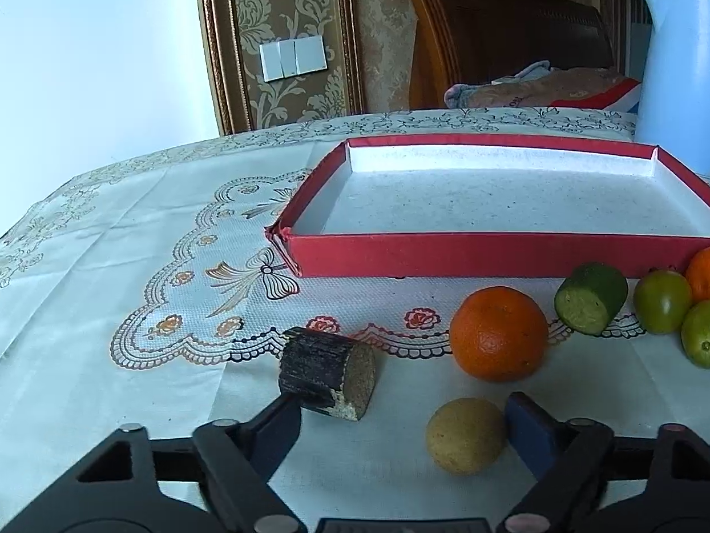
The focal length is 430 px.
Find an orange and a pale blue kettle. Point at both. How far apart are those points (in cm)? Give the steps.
Orange: pixel (497, 331), depth: about 17.0 cm
Pale blue kettle: pixel (697, 111), depth: about 36.8 cm
Offset across the image: about 37.3 cm
Depth offset = 36.8 - 17.0 = 19.8 cm
Total distance = sqrt(offset across the image^2 + depth offset^2) = sqrt(37.3^2 + 19.8^2) = 42.2 cm
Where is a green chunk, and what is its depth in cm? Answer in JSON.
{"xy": [589, 297], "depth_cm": 19.1}
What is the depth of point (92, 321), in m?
0.24
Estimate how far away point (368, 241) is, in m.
0.23
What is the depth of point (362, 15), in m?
0.99
